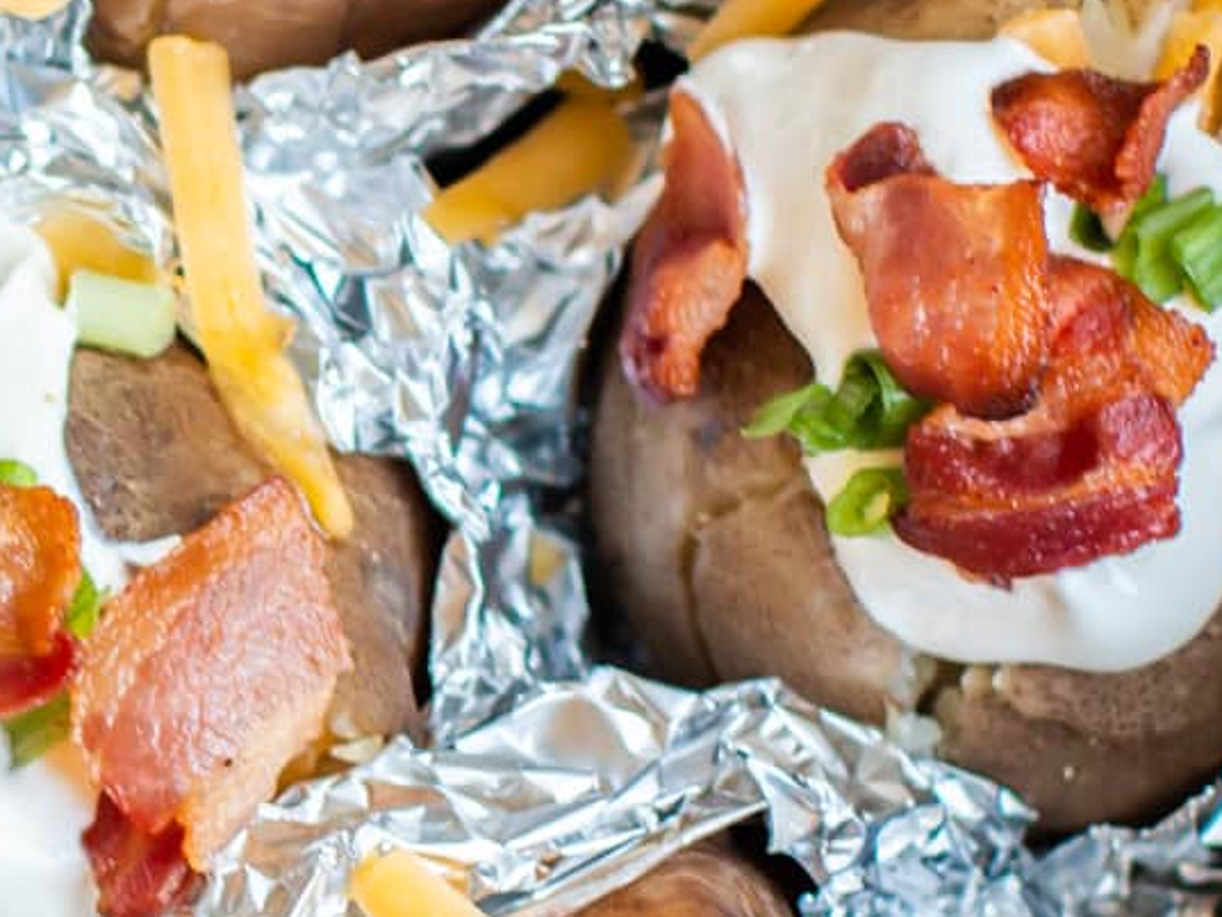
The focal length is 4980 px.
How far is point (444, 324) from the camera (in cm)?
49.3
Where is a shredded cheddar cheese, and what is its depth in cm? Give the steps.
Position in the image: (235, 278)
Opposite edges: (164, 39), (333, 540)
Span in the image = √((333 − 164)² + (540 − 39)²) = 529 px
Real span ≈ 5.0 cm
Distance = focal length × real span / span in the image = 4980 × 5.0 / 529 = 47.1 cm
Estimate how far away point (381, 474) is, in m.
0.488
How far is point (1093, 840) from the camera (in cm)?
48.4
